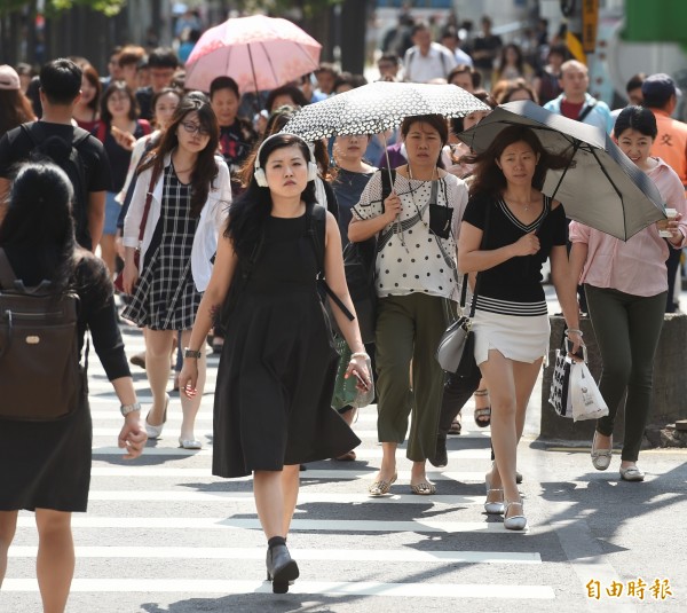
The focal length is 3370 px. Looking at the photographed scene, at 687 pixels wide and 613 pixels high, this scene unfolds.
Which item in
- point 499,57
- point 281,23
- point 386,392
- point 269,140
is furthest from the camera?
point 499,57

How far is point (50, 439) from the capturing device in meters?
11.1

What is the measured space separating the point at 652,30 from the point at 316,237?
196cm

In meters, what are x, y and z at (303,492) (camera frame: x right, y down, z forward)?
(-0.21, 0.96, 17.53)

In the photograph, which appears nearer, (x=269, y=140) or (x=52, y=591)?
(x=52, y=591)

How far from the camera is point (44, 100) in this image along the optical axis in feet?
57.9

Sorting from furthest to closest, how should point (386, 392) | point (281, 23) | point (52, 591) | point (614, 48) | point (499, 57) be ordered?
point (499, 57)
point (614, 48)
point (281, 23)
point (386, 392)
point (52, 591)

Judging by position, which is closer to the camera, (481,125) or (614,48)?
(481,125)

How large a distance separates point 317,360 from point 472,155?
13.2 ft

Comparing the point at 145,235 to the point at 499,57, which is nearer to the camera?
the point at 145,235

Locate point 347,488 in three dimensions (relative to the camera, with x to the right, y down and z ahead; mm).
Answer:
(21, 954, 17687)

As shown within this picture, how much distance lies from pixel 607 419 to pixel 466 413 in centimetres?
477

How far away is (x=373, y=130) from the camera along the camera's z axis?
16.4m

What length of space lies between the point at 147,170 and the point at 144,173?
40 millimetres

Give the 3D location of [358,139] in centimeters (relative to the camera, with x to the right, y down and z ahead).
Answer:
(9, -96, 1936)

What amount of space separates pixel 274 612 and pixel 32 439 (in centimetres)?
200

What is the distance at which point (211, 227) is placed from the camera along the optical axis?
774 inches

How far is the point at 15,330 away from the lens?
10.7 m

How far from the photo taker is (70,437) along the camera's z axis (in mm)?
11141

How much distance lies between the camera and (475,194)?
15.7 meters

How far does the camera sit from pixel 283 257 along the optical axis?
13.4 m

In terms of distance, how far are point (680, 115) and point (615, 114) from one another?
20069 millimetres

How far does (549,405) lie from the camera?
19.9 m
